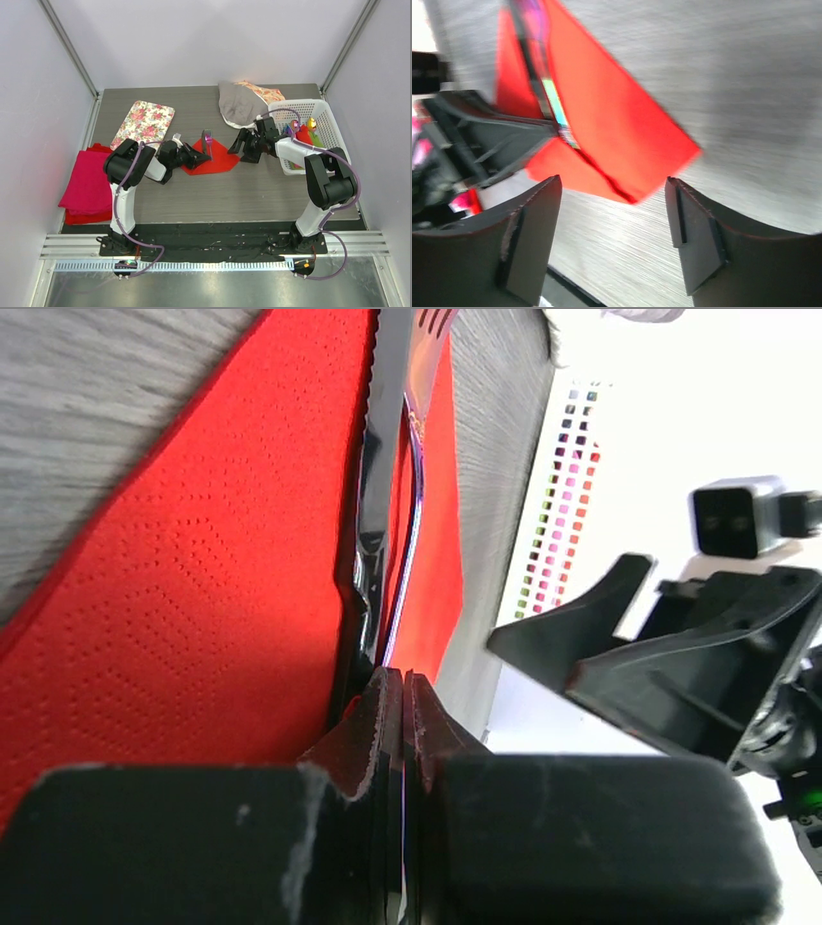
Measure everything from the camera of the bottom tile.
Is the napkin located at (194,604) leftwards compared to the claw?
yes
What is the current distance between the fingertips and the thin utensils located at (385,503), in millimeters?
~54 mm
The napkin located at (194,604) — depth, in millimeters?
~73 mm
